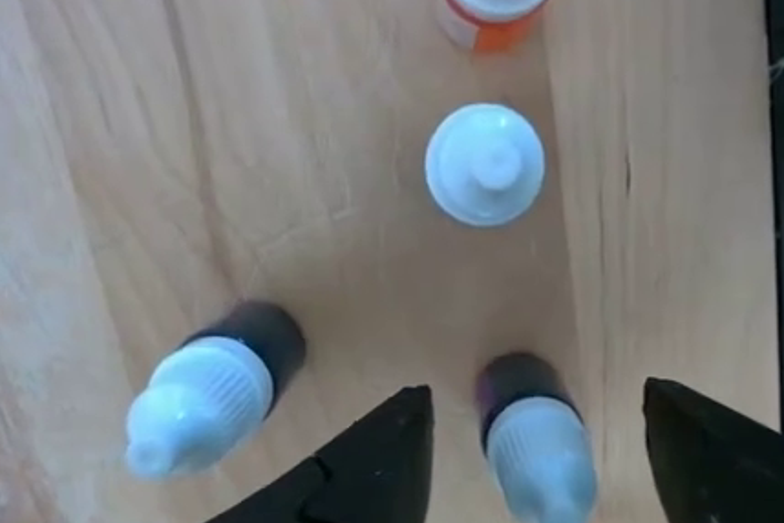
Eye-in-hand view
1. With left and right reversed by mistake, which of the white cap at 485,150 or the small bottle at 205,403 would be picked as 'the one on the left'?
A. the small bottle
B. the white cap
B.
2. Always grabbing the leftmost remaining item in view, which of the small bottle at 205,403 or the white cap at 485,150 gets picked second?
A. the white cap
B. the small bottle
A.
